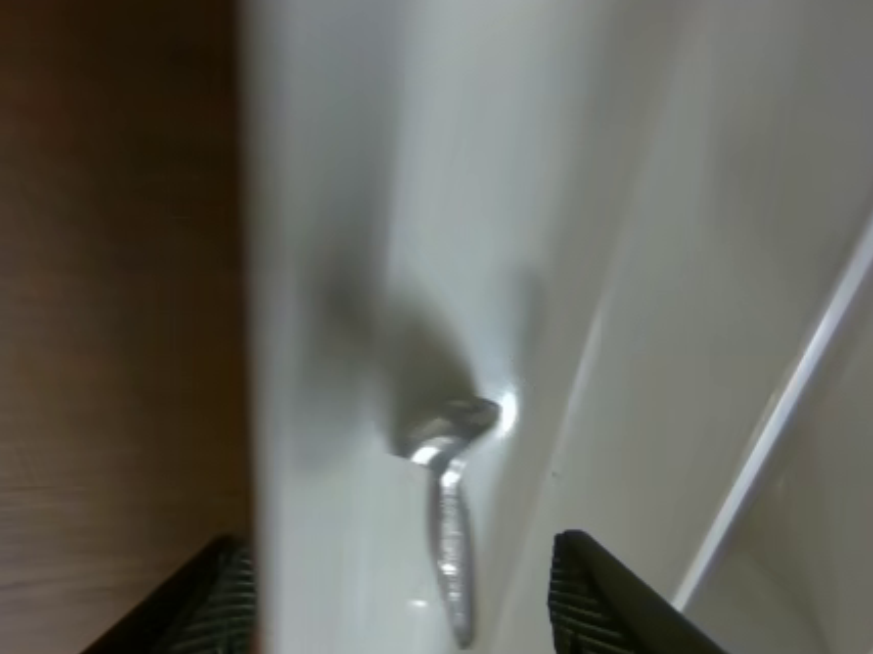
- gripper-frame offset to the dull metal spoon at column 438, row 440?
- right 9 millimetres, down 28 millimetres and forward 71 millimetres
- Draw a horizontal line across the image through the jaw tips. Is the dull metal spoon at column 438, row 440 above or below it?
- above
